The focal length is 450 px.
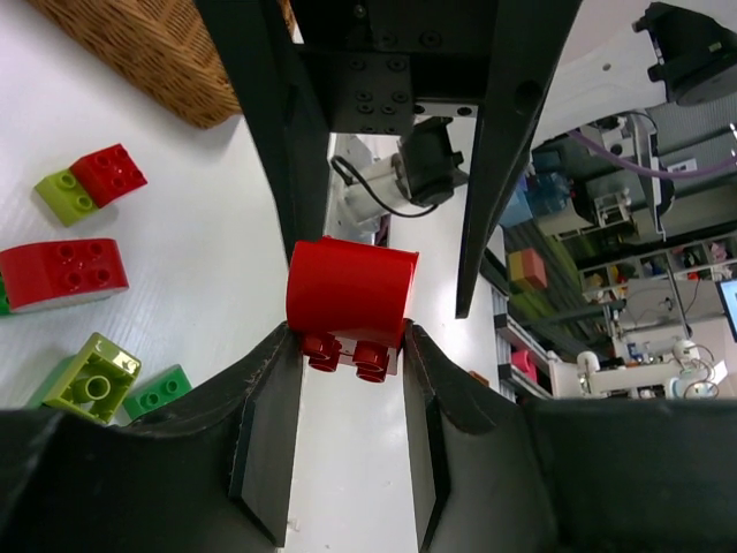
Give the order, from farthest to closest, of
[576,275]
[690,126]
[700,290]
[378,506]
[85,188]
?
1. [576,275]
2. [690,126]
3. [700,290]
4. [378,506]
5. [85,188]

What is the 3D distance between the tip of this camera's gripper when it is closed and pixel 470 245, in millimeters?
50

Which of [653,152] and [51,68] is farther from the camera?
[653,152]

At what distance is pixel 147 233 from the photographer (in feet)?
1.14

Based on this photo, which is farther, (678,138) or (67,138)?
(678,138)

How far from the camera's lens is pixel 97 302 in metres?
0.30

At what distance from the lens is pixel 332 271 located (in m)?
0.12

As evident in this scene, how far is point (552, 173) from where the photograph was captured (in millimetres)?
4153

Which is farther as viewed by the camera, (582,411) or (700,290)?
(700,290)

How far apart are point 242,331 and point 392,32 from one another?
306mm

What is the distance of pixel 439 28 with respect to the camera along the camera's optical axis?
141 mm

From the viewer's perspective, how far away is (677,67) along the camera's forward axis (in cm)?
37.3

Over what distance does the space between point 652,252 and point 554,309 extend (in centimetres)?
180.5

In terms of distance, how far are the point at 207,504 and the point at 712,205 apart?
5.79m

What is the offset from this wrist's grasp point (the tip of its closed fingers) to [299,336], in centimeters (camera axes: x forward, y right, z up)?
(-1.7, -1.5, 0.1)

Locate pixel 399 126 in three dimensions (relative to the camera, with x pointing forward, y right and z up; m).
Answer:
(0.192, 0.011, 0.064)

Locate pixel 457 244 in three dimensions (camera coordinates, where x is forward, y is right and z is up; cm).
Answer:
(85.8, 16.1, 6.1)

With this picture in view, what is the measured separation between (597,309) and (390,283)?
3.19 m

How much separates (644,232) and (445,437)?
233.05 inches

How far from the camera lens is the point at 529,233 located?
4317 mm

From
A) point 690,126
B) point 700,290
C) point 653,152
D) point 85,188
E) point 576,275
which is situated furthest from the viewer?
point 576,275

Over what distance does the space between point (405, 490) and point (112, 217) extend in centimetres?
42.2

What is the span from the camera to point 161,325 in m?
0.34

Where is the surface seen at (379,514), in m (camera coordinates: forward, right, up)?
(0.477, 0.007, -0.252)

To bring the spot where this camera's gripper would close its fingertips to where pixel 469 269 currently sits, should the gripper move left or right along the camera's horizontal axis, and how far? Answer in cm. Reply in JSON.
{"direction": "right", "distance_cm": 4.1}

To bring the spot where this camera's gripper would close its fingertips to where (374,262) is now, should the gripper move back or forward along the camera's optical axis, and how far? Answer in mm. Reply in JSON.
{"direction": "back", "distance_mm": 28}

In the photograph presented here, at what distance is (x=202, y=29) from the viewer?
0.44 m
